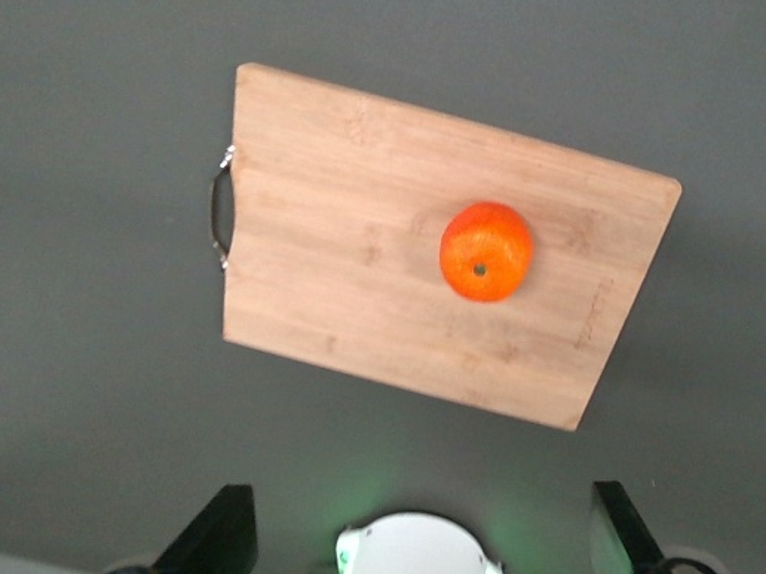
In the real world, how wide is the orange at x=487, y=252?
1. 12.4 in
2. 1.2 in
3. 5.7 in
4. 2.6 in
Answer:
4
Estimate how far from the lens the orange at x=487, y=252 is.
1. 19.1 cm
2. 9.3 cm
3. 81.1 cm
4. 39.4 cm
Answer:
4
